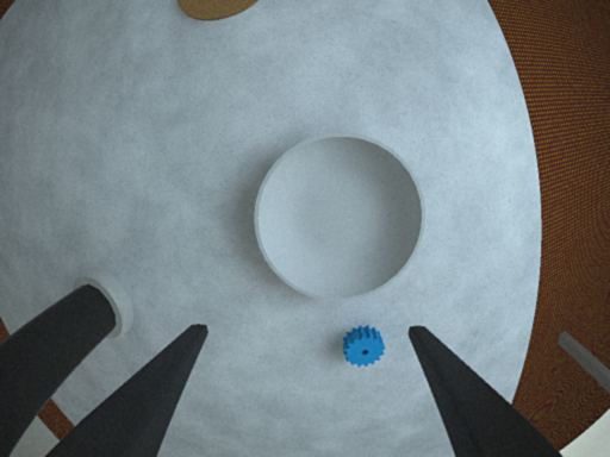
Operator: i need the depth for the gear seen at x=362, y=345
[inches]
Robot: 9.0 inches
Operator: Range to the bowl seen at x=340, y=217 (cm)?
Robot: 21.5 centimetres
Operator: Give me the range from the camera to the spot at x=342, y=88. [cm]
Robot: 19.3 centimetres
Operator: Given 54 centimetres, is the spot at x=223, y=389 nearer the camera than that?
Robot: yes
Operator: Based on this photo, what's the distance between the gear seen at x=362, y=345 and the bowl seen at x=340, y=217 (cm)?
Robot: 12.2 centimetres
